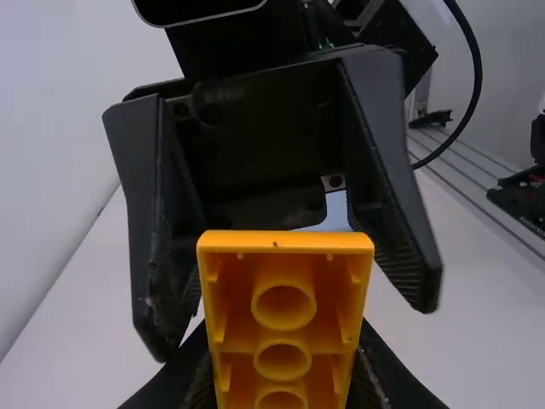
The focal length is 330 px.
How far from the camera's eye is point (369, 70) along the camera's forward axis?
103 millimetres

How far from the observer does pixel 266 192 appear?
0.447 ft

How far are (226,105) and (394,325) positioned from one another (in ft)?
1.134

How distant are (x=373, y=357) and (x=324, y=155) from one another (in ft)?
0.271

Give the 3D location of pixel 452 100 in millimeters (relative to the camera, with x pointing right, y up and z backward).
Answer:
(441, 275, -842)

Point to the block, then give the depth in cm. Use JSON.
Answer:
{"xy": [283, 318], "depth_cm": 7.0}

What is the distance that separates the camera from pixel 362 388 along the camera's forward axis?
2.58 inches

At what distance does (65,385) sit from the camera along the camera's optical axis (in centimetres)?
35.0

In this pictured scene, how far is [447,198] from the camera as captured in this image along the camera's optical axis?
0.598 meters

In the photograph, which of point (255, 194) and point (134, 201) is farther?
point (255, 194)

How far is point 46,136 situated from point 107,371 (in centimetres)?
41.6

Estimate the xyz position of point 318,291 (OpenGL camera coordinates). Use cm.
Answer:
(0.8, -1.8, -7.2)

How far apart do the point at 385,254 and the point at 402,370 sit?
3.7 cm

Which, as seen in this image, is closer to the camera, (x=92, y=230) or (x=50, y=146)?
(x=50, y=146)

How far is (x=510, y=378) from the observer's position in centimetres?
31.2

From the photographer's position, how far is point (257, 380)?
0.260 ft

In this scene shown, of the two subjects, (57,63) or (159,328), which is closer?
(159,328)

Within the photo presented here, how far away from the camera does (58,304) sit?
459mm
